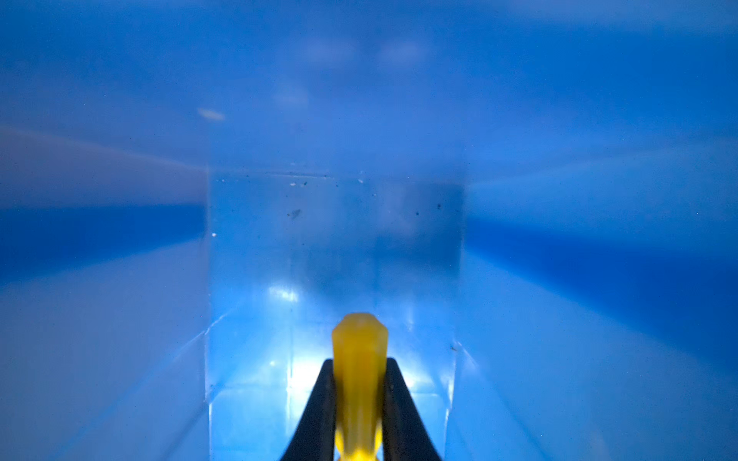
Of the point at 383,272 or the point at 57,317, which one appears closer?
the point at 57,317

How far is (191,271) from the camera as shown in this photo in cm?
11.4

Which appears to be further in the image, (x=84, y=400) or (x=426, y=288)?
(x=426, y=288)

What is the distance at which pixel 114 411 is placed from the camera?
0.080 meters

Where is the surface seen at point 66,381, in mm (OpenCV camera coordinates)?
(-76, 37, 66)

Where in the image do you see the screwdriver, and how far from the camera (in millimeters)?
[359,339], 78 millimeters

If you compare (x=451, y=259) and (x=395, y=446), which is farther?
(x=451, y=259)

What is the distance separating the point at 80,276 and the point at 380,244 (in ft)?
0.339

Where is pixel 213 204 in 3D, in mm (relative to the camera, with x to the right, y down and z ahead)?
(-72, -10, 125)

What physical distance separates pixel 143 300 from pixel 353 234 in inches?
3.29

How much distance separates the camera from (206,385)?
13.1cm

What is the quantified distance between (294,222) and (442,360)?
0.334 feet

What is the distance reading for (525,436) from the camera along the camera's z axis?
0.273 feet

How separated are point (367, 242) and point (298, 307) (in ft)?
0.155

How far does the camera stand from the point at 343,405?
0.070 m

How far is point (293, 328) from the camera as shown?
0.133 metres

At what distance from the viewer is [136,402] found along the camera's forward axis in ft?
0.287

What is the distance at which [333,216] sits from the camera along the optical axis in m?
0.127
